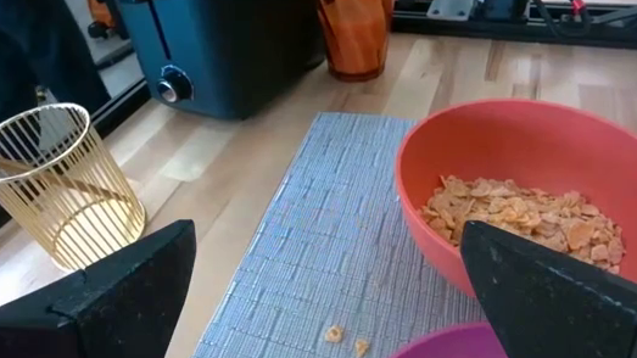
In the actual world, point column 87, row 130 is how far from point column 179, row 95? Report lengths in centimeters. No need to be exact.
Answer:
14 cm.
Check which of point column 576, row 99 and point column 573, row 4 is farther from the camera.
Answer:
Point column 573, row 4.
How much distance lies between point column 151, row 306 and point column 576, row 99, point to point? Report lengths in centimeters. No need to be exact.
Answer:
43 cm.
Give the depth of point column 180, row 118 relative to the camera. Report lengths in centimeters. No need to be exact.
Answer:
42 cm.
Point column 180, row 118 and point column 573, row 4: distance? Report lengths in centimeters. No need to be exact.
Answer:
46 cm.
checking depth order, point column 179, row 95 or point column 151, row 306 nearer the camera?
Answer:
Point column 151, row 306.
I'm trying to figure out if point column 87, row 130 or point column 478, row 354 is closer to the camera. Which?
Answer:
Point column 478, row 354.
